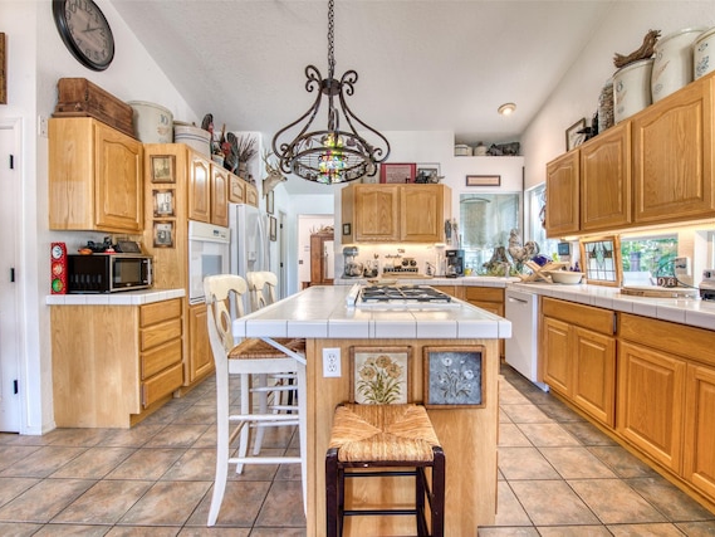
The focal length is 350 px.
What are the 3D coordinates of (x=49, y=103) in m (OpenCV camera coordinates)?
(-2.04, -1.09, 2.37)

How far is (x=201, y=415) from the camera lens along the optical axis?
2588 mm

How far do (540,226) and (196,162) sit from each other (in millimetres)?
3864

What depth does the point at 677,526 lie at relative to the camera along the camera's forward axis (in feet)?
4.67

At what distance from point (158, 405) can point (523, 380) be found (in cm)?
314

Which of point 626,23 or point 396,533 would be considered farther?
point 626,23

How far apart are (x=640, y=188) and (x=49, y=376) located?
13.2 ft

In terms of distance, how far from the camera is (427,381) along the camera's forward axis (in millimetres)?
1273

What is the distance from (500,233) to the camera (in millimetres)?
4677

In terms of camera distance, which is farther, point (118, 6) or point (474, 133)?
point (474, 133)

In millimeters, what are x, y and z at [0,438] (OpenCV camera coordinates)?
(-2234, 1064, 2244)

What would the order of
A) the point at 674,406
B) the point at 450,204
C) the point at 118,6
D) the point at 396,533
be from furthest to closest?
the point at 450,204, the point at 118,6, the point at 674,406, the point at 396,533

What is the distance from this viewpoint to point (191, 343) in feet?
9.90

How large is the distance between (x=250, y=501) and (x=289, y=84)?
12.2 ft

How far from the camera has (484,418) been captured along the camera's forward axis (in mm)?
1311

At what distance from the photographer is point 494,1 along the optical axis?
284 centimetres

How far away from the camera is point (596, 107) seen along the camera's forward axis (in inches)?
123

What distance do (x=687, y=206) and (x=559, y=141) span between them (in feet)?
6.95

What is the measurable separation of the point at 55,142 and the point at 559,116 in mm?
4442

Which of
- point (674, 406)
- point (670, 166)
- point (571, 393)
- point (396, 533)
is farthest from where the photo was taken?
point (571, 393)

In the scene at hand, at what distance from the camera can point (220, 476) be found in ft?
5.05

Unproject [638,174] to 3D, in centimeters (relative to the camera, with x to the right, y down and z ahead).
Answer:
(180, -60, 217)

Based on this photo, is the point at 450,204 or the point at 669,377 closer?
the point at 669,377
